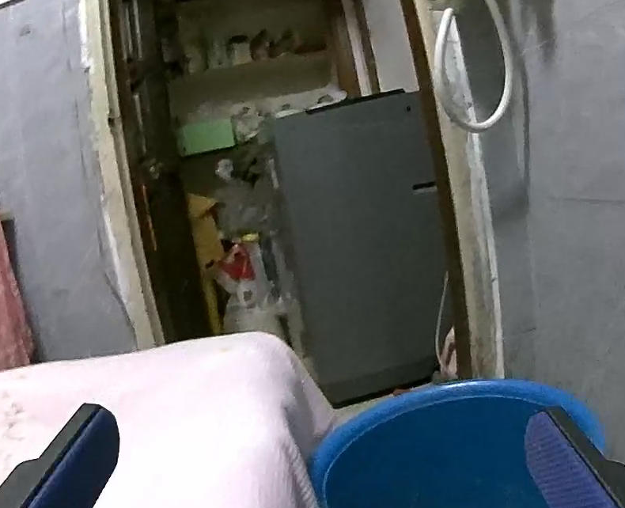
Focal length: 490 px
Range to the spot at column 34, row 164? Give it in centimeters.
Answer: approx. 85.9 cm
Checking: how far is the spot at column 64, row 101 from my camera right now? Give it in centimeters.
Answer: approx. 85.6 cm
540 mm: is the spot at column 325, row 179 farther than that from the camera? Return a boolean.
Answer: true
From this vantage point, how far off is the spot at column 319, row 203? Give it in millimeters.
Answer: approx. 1307 mm
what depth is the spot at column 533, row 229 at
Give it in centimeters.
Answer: approx. 95.9 cm
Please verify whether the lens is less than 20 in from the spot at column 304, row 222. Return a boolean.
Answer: false
